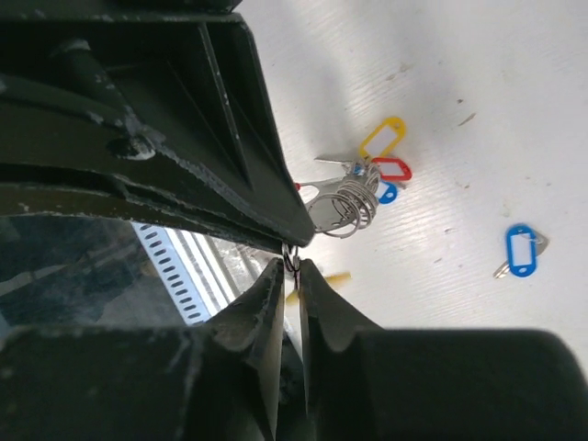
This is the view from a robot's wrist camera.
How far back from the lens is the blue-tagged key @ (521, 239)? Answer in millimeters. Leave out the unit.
307
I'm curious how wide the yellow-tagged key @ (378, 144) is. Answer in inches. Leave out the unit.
0.9
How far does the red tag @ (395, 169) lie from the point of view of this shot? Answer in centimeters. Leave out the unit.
32.0
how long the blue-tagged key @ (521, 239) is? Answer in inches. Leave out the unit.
1.9
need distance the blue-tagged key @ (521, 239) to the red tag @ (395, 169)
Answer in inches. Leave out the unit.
4.9
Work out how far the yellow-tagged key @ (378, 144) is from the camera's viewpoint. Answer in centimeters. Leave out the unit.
31.9
